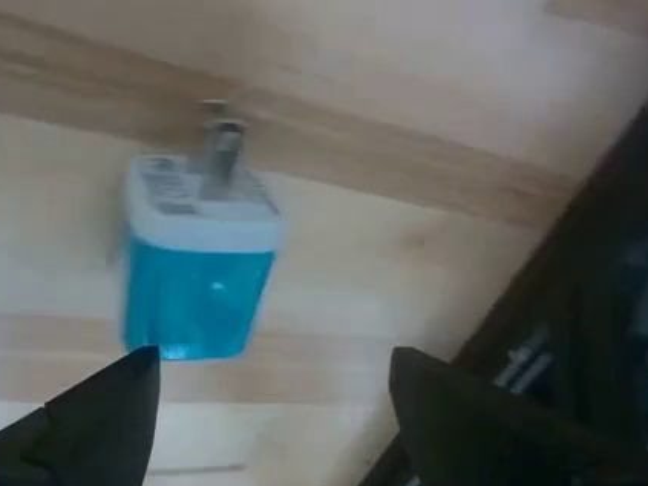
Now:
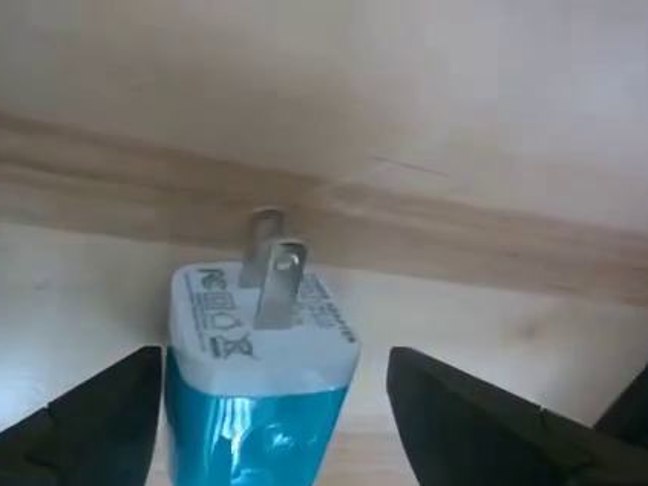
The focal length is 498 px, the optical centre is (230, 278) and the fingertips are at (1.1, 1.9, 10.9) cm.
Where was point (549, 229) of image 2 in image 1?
[430, 145]
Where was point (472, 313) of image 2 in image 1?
[368, 220]
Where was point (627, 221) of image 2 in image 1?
[495, 144]
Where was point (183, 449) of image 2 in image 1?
[131, 296]
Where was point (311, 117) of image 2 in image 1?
[235, 23]
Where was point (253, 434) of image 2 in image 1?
[194, 284]
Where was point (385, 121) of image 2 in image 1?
[296, 33]
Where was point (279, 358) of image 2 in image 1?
[218, 221]
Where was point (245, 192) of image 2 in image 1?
[184, 90]
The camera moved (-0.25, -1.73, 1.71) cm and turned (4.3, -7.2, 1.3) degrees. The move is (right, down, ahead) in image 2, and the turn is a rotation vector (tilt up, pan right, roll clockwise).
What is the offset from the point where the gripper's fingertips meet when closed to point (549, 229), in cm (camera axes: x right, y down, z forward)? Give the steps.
Match in image 1: (430, 145)
Lens distortion: small
With the camera's turn undone = (430, 145) rotated by (-4.3, 7.2, -1.3) degrees = (500, 172)
Shift in y = 172 − 229 = -57 px
Pixels from centre = 172 − 278 = -106 px
Depth = (focal length × move down − pixels from centre × move ahead) ÷ shift = (498 × (-1.73) − (-106) × 1.71) ÷ (-57) = (-861.54 − (-181.26)) ÷ (-57) = -680.28 ÷ (-57) = 11.9 cm
Right of the camera = (x − centre x) × depth ÷ focal length = (549 − 230) × 11.9 ÷ 498 = 7.6 cm
Down from the camera = (y − centre y) × depth ÷ focal length = (229 − 278) × 11.9 ÷ 498 = -1.2 cm
From the fingertips = (right, down, depth) − fingertips = (7.6, -1.2, 11.9) − (1.1, 1.9, 10.9) = (6.5, -3.1, 1.0) cm
Between the fingers? no
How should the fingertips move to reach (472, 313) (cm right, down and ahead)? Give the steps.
Match in image 1: (368, 220)
Lens distortion: small
With the camera's turn undone = (368, 220) rotated by (-4.3, 7.2, -1.3) degrees = (436, 252)
Shift in y = 252 − 313 = -61 px
Pixels from centre = 252 − 278 = -26 px
Depth = (focal length × move down − pixels from centre × move ahead) ÷ shift = (498 × (-1.73) − (-26) × 1.71) ÷ (-61) = (-861.54 − (-44.46)) ÷ (-61) = -817.08 ÷ (-61) = 13.4 cm
Right of the camera = (x − centre x) × depth ÷ focal length = (472 − 230) × 13.4 ÷ 498 = 6.5 cm
Down from the camera = (y − centre y) × depth ÷ focal length = (313 − 278) × 13.4 ÷ 498 = 0.9 cm
From the fingertips = (right, down, depth) − fingertips = (6.5, 0.9, 13.4) − (1.1, 1.9, 10.9) = (5.4, -1.0, 2.5) cm
Between the fingers? no
